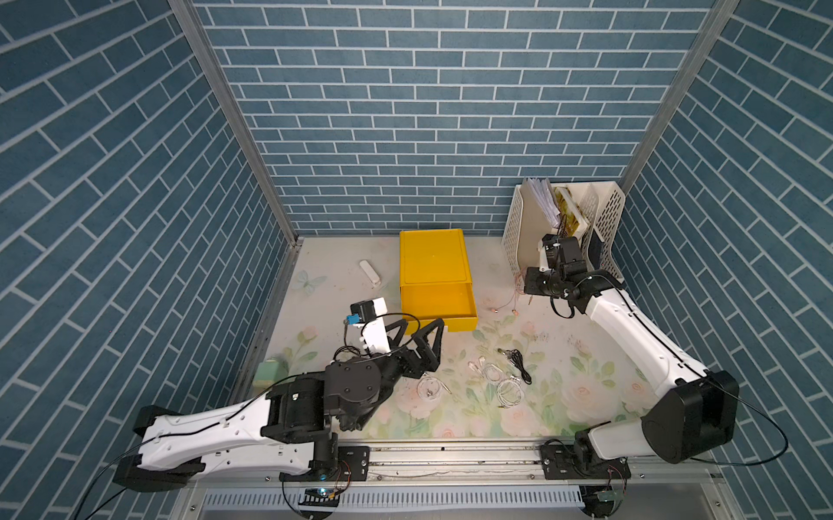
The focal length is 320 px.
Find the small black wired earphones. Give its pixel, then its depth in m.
(514, 355), 0.922 m
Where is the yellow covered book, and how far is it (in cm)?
(573, 222), 91.2 cm
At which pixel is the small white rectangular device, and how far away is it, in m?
(372, 274), 1.083 m
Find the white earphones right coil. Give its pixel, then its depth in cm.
(510, 391), 85.8 cm
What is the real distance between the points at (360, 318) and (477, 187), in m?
0.760
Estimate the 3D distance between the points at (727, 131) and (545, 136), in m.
0.413
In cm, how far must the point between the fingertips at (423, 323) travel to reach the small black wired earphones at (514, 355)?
44.7
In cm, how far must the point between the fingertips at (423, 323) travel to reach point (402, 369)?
10.4
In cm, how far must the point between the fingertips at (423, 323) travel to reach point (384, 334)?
11.0
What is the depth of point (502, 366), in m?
0.910
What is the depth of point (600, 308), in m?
0.539
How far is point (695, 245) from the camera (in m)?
0.806
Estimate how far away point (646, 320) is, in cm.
50.7
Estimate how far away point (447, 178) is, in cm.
107.0
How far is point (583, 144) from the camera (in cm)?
98.4
